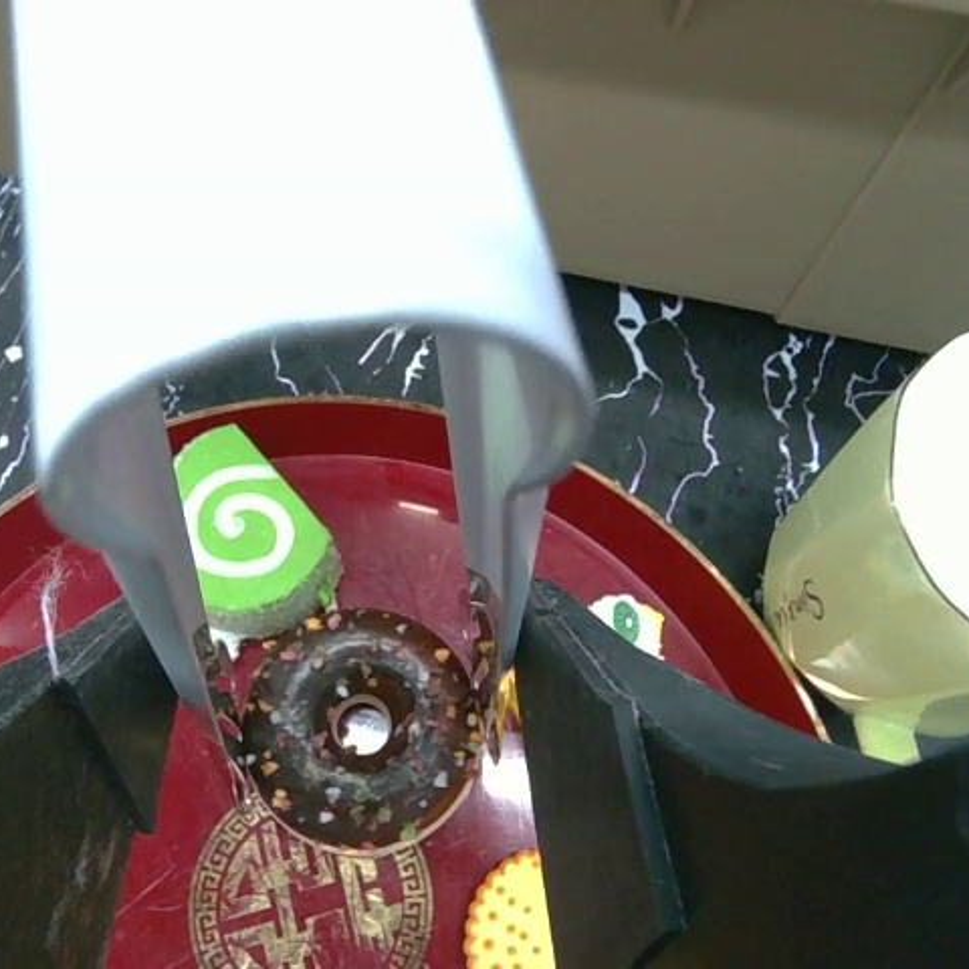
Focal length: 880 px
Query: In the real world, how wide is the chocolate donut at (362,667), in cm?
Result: Around 6.6 centimeters across.
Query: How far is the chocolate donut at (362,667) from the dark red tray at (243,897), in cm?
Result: The distance is about 7.7 centimeters.
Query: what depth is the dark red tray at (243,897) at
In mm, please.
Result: Roughly 251 millimeters from the viewpoint.
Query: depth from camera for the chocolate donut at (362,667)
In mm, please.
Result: 244 millimeters, roughly.
